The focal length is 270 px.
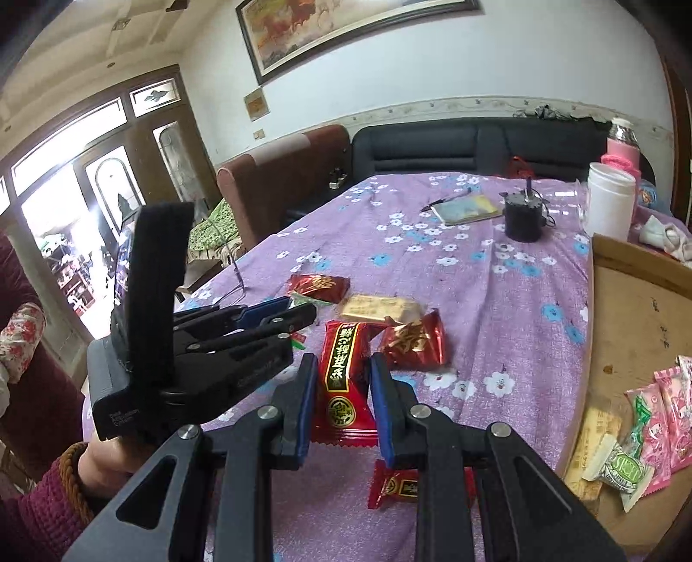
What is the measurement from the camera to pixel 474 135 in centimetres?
108.1

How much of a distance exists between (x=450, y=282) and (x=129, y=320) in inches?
11.19

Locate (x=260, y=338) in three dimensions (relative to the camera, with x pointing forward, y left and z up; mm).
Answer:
(155, 51, -29)

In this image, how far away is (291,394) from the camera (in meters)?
0.088

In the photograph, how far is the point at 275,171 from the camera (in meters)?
1.341

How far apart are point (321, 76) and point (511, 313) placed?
2103 mm

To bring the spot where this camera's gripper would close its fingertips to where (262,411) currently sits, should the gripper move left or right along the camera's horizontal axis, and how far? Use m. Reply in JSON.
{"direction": "left", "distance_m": 0.027}

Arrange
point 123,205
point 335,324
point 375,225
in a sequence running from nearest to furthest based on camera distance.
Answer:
1. point 335,324
2. point 375,225
3. point 123,205

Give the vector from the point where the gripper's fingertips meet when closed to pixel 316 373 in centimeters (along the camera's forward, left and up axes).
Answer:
(-2.2, 1.2, 0.2)

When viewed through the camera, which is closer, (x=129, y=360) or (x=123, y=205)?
(x=129, y=360)

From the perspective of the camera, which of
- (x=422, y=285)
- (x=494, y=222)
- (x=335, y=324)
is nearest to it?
(x=335, y=324)

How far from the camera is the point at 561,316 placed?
0.622ft

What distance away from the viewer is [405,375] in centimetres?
20.7

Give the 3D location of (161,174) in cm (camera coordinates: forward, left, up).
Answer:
(231.0, 210.5, 134.0)

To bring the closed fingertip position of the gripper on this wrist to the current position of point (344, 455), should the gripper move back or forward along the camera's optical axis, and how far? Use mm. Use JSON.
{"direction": "forward", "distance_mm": 35}

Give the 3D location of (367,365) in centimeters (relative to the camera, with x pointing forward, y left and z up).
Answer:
(11.7, -1.1, -3.4)

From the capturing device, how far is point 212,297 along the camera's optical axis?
0.389m

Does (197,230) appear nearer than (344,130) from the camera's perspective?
No

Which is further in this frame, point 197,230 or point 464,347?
point 197,230

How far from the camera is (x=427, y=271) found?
30.2 centimetres

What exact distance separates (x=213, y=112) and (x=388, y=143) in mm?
2286

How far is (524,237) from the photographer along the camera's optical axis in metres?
0.298

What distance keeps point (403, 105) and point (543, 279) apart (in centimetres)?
165.2

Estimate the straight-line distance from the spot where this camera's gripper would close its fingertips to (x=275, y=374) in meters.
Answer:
0.043

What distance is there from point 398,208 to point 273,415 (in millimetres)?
475

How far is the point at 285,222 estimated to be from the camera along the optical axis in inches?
57.52

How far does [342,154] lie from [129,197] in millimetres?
2375
